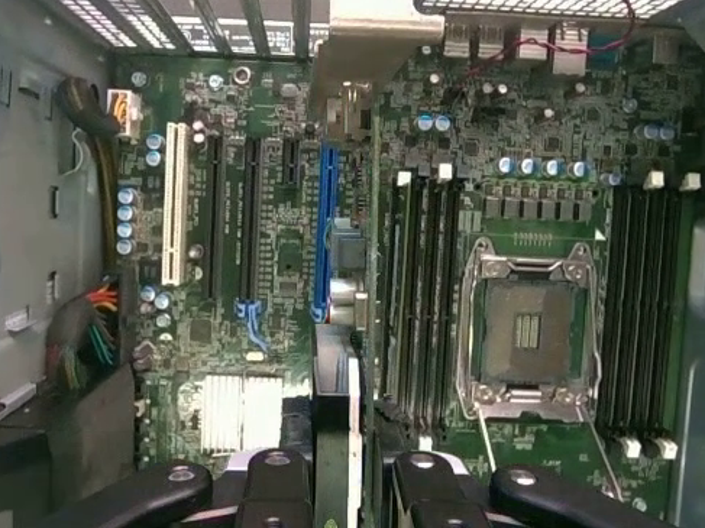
[request] So which is further, the point at (220, 213) or the point at (13, 391)?
[reply] point at (220, 213)
[request] Distance, the point at (13, 391) to the point at (255, 264) in inches? Just the number.
[reply] 5.2
[request] From the camera, how far is the point at (529, 148) in inches? Just the number.
[reply] 12.6
[request] How far from the camera would you say the point at (223, 15) is in inches? Just the number.
[reply] 9.3
[request] So how far away from us is the point at (255, 264) in this picture in inches? Just the number.
[reply] 12.1
[request] In three-dimensional space, how far apart are the point at (223, 15) and the point at (271, 171) in inches? Just the number.
[reply] 3.7
